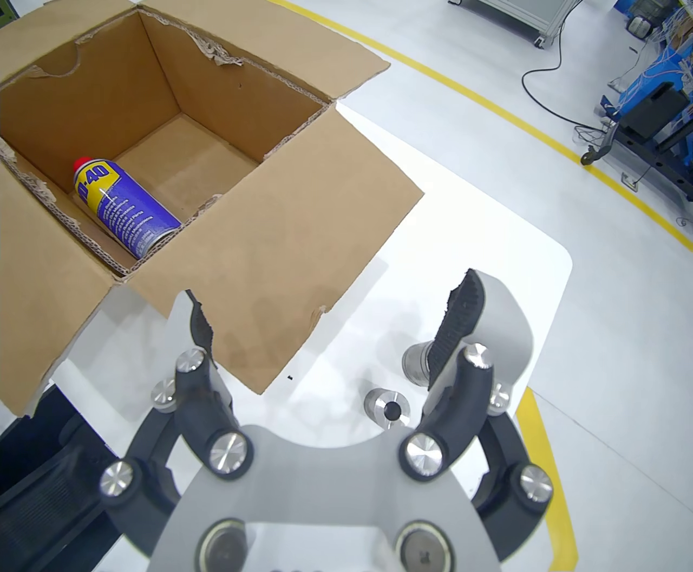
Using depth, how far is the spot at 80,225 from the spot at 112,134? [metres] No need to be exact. 0.26
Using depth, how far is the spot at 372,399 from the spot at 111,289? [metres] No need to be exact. 0.25
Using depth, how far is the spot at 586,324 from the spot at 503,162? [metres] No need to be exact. 0.91
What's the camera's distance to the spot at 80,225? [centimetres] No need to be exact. 20
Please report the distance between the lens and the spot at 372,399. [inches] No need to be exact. 11
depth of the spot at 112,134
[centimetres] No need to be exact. 36
